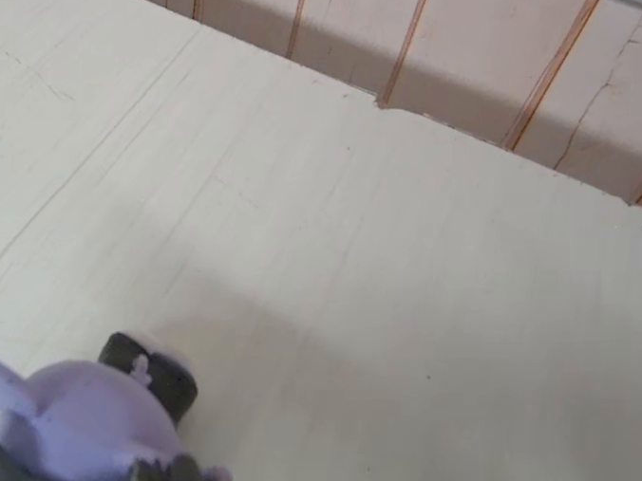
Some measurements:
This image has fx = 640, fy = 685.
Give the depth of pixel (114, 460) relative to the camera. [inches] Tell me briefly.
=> The camera sees pixel (114, 460) at a depth of 3.5 inches.
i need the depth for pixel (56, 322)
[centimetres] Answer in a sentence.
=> The estimated depth of pixel (56, 322) from the camera is 15.6 centimetres.
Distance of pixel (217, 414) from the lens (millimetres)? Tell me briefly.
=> The camera sees pixel (217, 414) at a depth of 155 millimetres.
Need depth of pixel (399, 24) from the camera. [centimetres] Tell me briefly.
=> Pixel (399, 24) appears at a camera distance of 38.8 centimetres.
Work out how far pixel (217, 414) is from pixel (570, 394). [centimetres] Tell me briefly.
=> The 3D distance between pixel (217, 414) and pixel (570, 394) comes to 8.6 centimetres.
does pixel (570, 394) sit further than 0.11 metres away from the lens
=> Yes.
